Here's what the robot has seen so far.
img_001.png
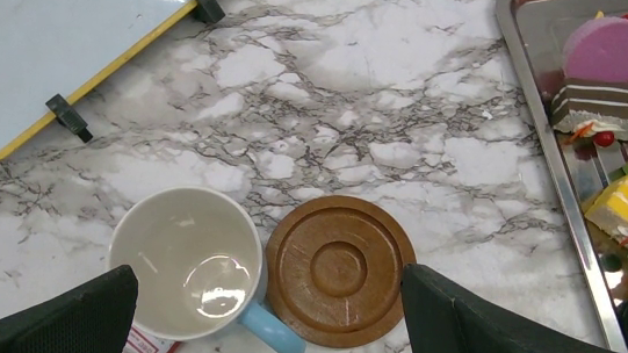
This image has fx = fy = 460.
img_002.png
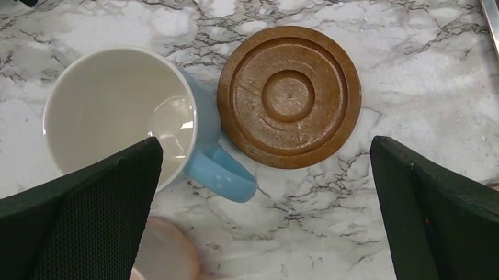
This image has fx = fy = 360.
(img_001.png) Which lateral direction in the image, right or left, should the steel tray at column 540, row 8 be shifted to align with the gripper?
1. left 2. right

1. left

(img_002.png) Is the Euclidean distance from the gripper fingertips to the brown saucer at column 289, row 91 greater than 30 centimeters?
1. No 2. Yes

1. No

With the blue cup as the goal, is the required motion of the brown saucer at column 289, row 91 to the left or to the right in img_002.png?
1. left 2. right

1. left

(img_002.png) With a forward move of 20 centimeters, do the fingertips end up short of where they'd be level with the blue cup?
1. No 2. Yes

1. No

